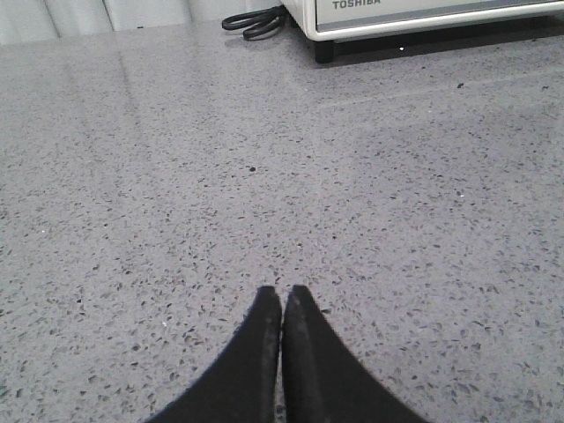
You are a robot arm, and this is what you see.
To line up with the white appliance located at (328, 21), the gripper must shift right.
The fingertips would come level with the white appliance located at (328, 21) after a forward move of two hundred ninety-five millimetres.
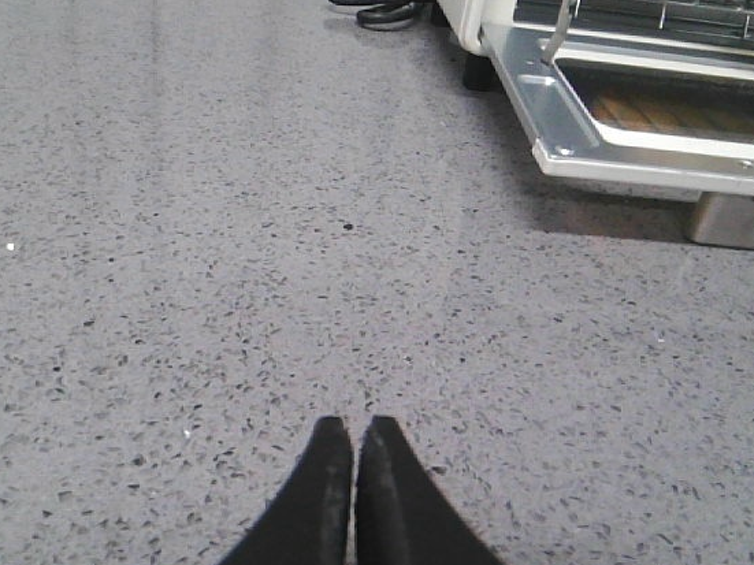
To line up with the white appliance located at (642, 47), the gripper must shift right.
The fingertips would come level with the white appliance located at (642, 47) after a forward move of two hundred ninety-three millimetres.
